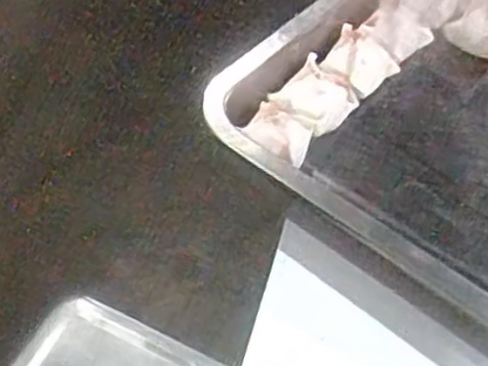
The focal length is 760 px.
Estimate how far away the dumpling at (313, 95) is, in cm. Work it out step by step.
Endpoints: (292, 77), (340, 125)
Real size ~ 4.3 cm
Size in the image = sqrt((340 - 292)**2 + (125 - 77)**2) = 68 px
Depth = focal length * real size / size in the image = 760 * 4.3 / 68 = 48.1 cm
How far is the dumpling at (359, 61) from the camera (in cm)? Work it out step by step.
Endpoints: (342, 25), (400, 70)
Real size ~ 4.9 cm
Size in the image = sqrt((400 - 342)**2 + (70 - 25)**2) = 73 px
Depth = focal length * real size / size in the image = 760 * 4.9 / 73 = 51.0 cm
